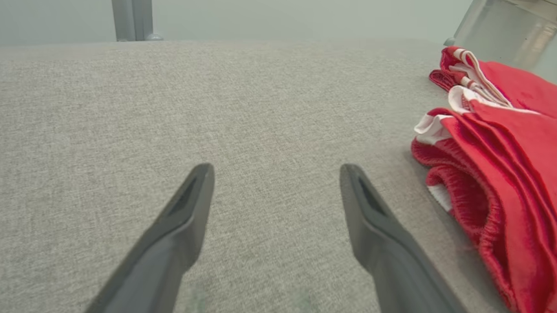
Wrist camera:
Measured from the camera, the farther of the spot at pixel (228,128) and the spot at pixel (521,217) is the spot at pixel (228,128).
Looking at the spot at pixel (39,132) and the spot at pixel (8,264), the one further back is the spot at pixel (39,132).
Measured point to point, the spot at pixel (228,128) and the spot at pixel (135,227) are 92 millimeters apart.
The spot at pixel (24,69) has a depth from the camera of 228 millimeters.
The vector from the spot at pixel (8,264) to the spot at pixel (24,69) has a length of 174 millimeters.
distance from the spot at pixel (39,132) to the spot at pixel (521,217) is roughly 266 millimeters
